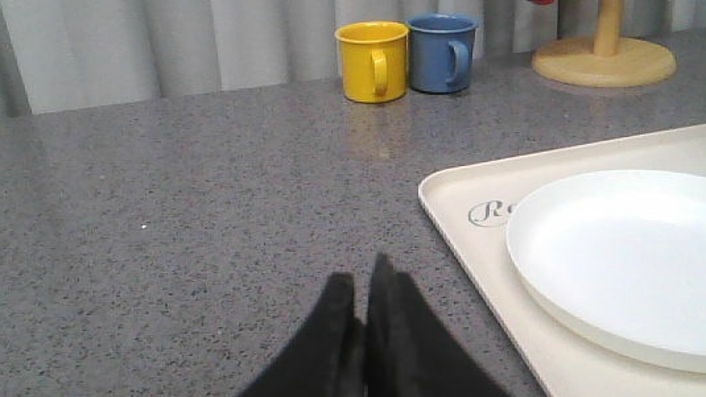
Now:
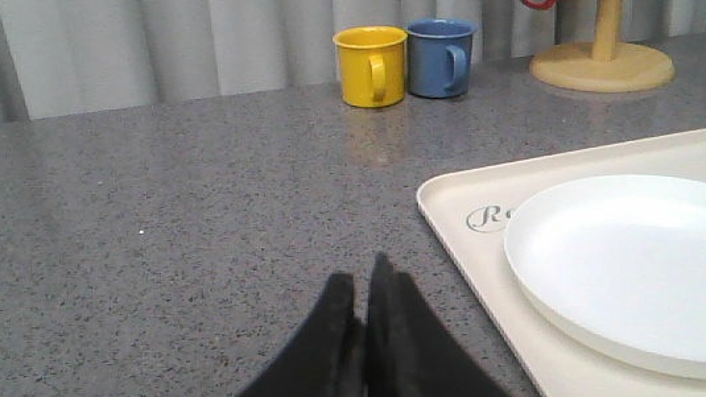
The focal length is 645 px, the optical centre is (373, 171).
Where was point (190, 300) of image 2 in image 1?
[193, 294]
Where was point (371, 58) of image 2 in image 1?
[373, 53]
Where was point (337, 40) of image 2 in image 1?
[338, 35]
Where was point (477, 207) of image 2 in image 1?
[478, 202]
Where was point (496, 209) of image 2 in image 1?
[498, 203]
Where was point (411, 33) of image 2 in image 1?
[412, 28]
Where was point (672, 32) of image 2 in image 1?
[674, 27]
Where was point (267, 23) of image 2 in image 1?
[268, 18]
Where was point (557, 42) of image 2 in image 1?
[559, 37]
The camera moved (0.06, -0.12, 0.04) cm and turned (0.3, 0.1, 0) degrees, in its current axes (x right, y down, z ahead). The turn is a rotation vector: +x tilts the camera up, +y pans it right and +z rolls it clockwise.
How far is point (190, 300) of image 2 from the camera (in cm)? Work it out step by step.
In image 1: (193, 294)
Lens distortion: small
Corrected for the turn = (193, 294) rotated by (-0.3, -0.1, 0) degrees = (192, 298)
Disparity in x = 192 - 190 = 2 px, too small to triangulate
Depth ≈ 39.3 cm
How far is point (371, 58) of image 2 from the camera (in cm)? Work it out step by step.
In image 1: (373, 53)
Lens distortion: small
Corrected for the turn = (373, 53) rotated by (-0.3, -0.1, 0) degrees = (372, 56)
Disparity in y = 56 - 58 = -2 px, too small to triangulate
Depth ≈ 63.3 cm
